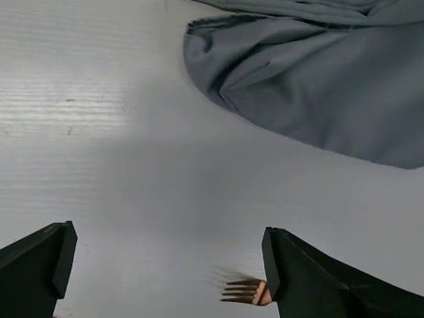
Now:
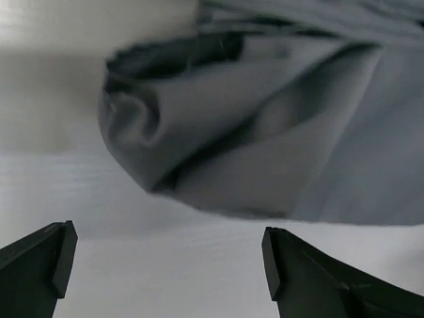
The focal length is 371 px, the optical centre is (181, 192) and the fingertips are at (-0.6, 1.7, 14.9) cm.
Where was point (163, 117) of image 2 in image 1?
[212, 46]
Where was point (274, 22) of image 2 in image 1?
[273, 15]
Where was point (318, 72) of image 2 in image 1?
[306, 39]
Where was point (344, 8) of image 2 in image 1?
[311, 5]
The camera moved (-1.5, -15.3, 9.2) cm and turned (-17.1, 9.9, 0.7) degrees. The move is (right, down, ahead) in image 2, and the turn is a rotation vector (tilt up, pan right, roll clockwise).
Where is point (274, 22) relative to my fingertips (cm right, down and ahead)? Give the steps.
Same point in image 1: (273, 15)
Lens distortion: small
Corrected for the turn = (273, 15) rotated by (17.1, -9.9, -0.7) degrees = (216, -141)
Parallax in y = -141 - 22 = -163 px
Pixels from centre = -141 - 192 = -333 px
Depth = (focal length * move down - pixels from centre * move ahead) / parallax = (371 * (-15.3) - (-333) * 9.2) / (-163) = (-5676.3 - (-3063.6)) / (-163) = -2612.7 / (-163) = 16.0 cm
Right of the camera = (x - centre x) * depth / focal length = (274 - 181) * 16.0 / 371 = 4.0 cm
Down from the camera = (y - centre y) * depth / focal length = (22 - 192) * 16.0 / 371 = -7.3 cm
Offset = (right, down, depth) - fingertips = (4.0, -7.3, 16.0) - (-0.6, 1.7, 14.9) = (4.6, -9.0, 1.1) cm
Is that point where the fingertips would close? no
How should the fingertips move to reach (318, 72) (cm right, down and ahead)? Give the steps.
Same point in image 1: (306, 39)
Lens distortion: small
Corrected for the turn = (306, 39) rotated by (17.1, -9.9, -0.7) degrees = (251, -104)
Parallax in y = -104 - 72 = -176 px
Pixels from centre = -104 - 192 = -296 px
Depth = (focal length * move down - pixels from centre * move ahead) / parallax = (371 * (-15.3) - (-296) * 9.2) / (-176) = (-5676.3 - (-2723.2)) / (-176) = -2953.1 / (-176) = 16.8 cm
Right of the camera = (x - centre x) * depth / focal length = (318 - 181) * 16.8 / 371 = 6.2 cm
Down from the camera = (y - centre y) * depth / focal length = (72 - 192) * 16.8 / 371 = -5.4 cm
Offset = (right, down, depth) - fingertips = (6.2, -5.4, 16.8) - (-0.6, 1.7, 14.9) = (6.8, -7.1, 1.9) cm
Is that point where the fingertips would close? no
